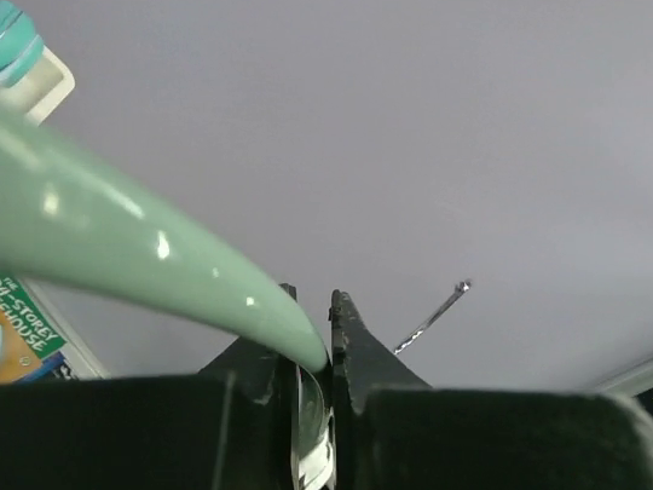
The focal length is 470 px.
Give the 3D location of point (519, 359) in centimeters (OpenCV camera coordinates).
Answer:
(28.7, 17.1, 70.2)

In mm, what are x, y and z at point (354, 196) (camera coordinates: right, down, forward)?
(40, -68, 664)

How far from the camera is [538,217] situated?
64.2 centimetres

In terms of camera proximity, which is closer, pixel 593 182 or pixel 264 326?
pixel 264 326

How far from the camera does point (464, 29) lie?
1.934ft

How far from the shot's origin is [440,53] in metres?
0.60

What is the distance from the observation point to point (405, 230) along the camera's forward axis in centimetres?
66.8

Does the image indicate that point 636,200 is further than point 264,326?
Yes

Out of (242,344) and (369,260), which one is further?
(369,260)

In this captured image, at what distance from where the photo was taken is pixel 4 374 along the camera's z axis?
521mm

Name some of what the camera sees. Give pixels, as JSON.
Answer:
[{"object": "mint-green hanger", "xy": [82, 246]}]

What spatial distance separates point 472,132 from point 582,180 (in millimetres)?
160

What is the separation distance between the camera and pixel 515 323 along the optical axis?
27.04 inches

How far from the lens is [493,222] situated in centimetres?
65.0

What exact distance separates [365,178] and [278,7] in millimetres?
252

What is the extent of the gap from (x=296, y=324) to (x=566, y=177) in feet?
2.11

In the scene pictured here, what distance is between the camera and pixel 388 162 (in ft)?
2.12

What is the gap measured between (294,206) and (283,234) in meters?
0.04
